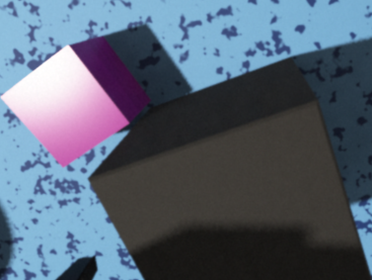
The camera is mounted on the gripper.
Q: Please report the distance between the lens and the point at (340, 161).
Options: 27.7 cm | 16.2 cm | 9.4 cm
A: 16.2 cm
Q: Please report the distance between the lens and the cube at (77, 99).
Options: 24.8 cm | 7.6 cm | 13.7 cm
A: 13.7 cm
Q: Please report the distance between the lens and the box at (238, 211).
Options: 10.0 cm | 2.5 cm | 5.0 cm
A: 10.0 cm
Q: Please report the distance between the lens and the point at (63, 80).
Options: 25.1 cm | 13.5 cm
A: 13.5 cm
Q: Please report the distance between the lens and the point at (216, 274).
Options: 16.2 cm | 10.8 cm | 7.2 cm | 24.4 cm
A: 10.8 cm
